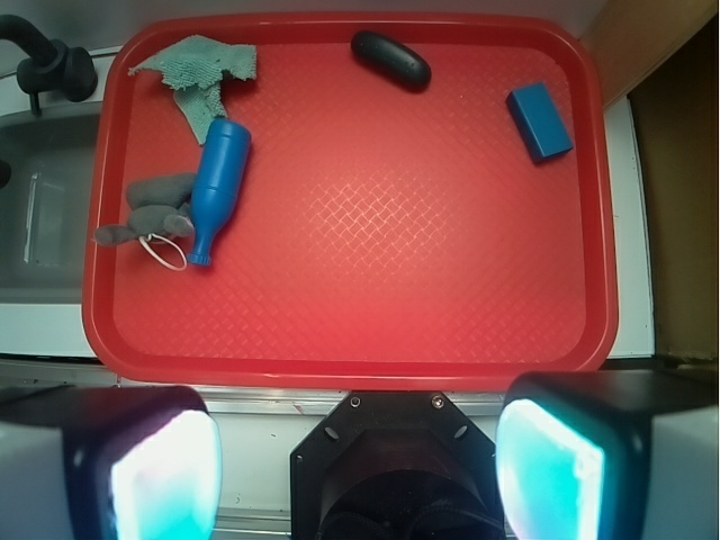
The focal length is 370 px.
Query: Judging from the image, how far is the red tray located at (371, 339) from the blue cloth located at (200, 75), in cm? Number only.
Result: 25.0
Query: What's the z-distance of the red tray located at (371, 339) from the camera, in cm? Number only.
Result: 29.5
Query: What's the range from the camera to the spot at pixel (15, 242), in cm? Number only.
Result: 31.7
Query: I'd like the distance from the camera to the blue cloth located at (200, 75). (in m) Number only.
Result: 0.287
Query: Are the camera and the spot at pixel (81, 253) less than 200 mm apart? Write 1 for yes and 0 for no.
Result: 0
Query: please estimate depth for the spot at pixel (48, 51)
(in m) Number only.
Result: 0.276
